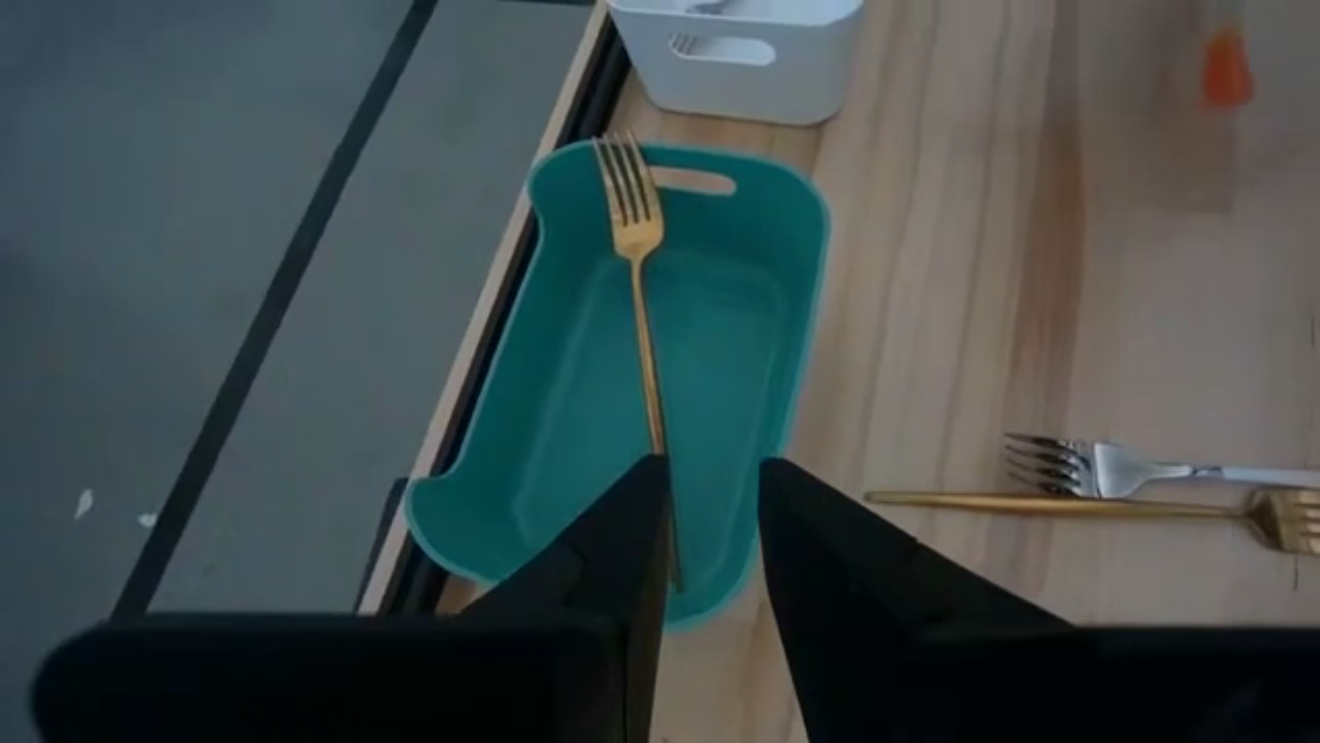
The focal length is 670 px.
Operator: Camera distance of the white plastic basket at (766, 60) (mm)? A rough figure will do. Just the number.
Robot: 346
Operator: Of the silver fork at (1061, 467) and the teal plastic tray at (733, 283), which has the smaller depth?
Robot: silver fork
